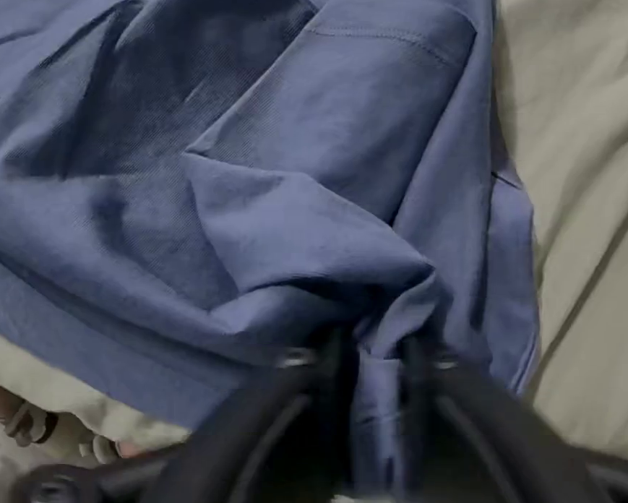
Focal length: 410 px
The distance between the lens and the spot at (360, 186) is 11.8 centimetres.
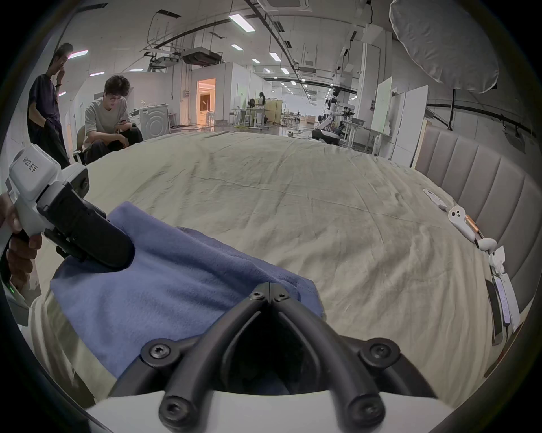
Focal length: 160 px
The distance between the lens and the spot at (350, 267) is 18.6 centimetres.
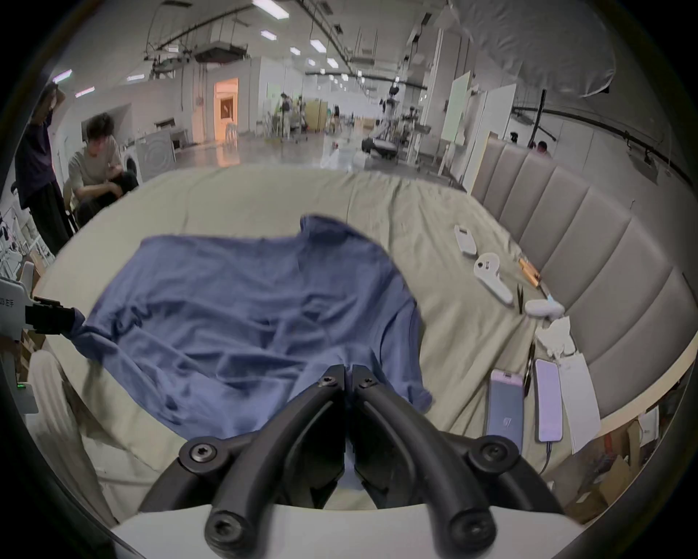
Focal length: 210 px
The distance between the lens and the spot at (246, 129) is 488.8 centimetres.
